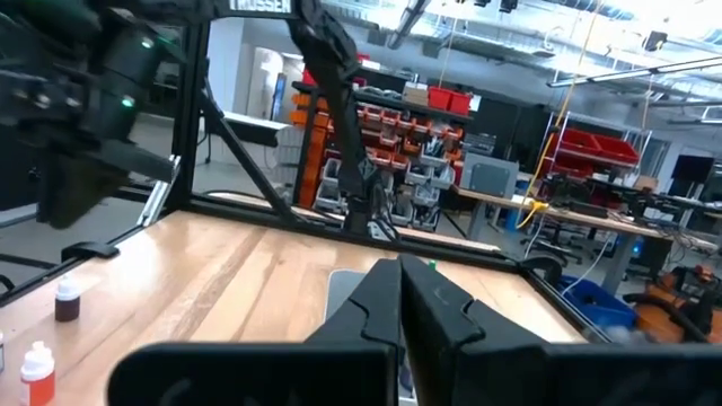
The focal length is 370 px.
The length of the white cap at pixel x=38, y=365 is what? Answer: Around 1.0 in
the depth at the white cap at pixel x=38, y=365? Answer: Around 10.4 in
